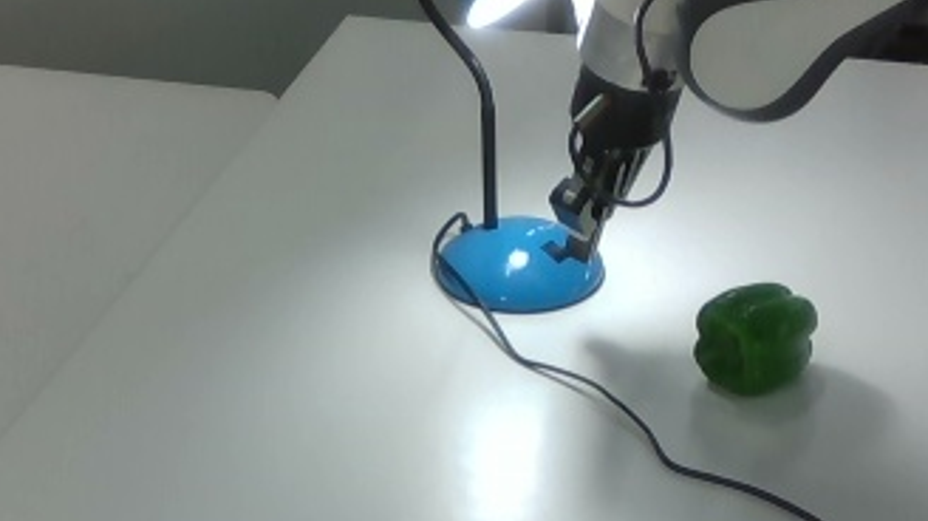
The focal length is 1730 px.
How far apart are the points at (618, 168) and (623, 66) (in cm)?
10.0
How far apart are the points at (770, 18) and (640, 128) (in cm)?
20.7
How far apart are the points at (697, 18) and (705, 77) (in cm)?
3.6
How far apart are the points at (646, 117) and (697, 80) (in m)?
0.15
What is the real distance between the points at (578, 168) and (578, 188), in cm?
1.5
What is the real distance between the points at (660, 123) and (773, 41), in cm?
20.3
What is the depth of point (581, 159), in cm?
124.7
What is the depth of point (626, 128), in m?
1.22
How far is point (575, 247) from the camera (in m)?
1.33
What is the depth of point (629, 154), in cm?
127.6
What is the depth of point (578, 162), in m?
1.25
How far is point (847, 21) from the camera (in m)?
1.00
